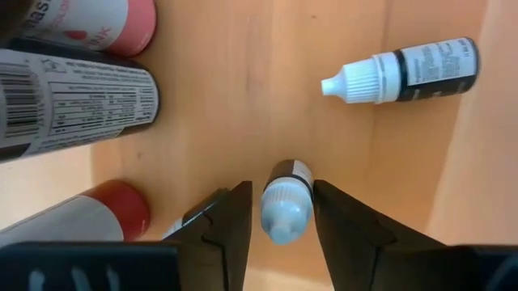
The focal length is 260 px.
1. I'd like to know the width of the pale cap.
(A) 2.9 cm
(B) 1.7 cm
(B) 1.7 cm
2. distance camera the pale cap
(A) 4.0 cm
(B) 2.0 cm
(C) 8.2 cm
(C) 8.2 cm
